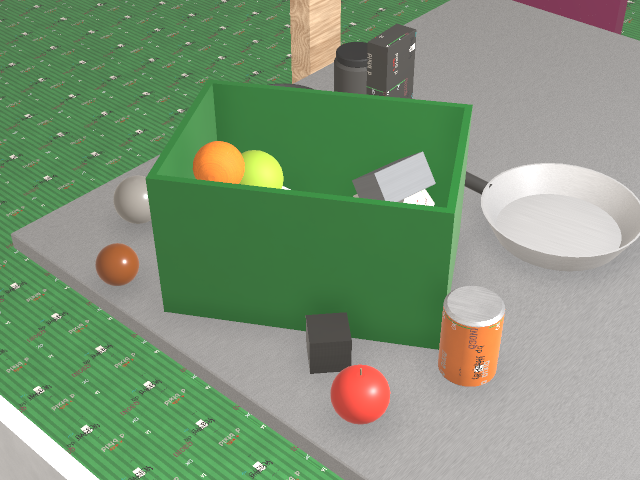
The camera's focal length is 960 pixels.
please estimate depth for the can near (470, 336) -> about 3.8 ft
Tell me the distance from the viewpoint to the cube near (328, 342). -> about 3.9 ft
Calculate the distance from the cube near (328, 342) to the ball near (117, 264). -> about 1.1 ft
